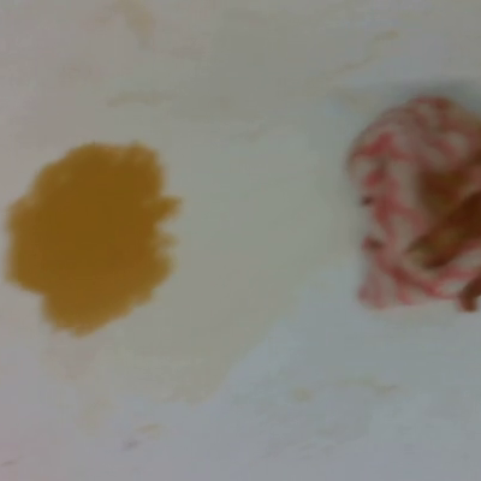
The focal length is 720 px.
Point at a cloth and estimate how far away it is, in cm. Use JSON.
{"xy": [435, 173], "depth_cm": 36.8}
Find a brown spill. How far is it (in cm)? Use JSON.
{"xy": [88, 245], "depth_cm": 46.8}
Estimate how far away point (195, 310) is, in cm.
43.5
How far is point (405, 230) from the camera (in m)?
0.36
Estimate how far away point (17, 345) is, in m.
0.47
